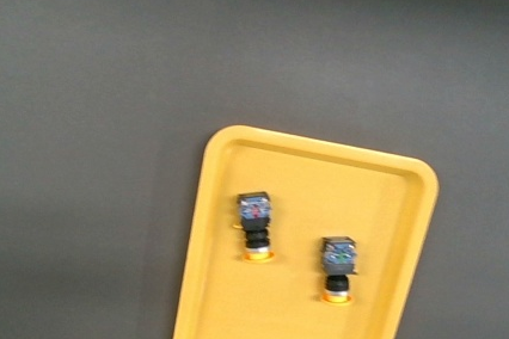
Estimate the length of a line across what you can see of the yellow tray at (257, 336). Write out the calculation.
Actual size: about 26.6 cm
Edge pixels: (188, 254), (406, 295)
Size in the image = sqrt((406 - 188)^2 + (295 - 254)^2) = 222 px
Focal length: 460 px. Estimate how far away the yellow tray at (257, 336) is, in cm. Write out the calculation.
Distance = focal length * actual size / size in the image = 460 * 26.6 / 222 = 55.1 cm
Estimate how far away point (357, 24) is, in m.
0.50
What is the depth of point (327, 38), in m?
0.50
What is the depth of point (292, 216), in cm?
55.0
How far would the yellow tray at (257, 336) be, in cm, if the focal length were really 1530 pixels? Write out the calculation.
Distance = focal length * actual size / size in the image = 1530 * 26.6 / 222 = 183.3 cm
